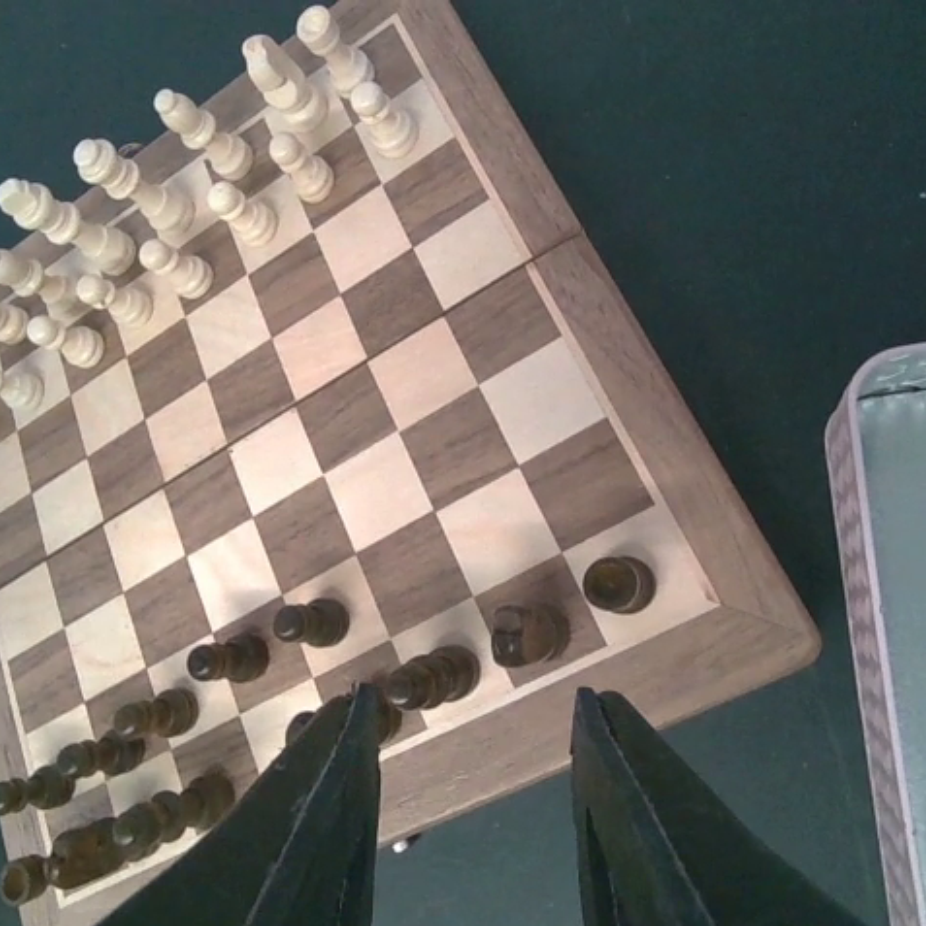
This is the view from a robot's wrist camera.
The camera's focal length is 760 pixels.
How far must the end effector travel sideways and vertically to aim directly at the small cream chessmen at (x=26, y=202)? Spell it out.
sixteen centimetres to the left, four centimetres up
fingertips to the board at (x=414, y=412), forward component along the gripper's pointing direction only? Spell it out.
sixteen centimetres
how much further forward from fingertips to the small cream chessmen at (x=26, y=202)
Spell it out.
twenty centimetres
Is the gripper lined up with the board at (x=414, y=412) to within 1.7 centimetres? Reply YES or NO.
NO
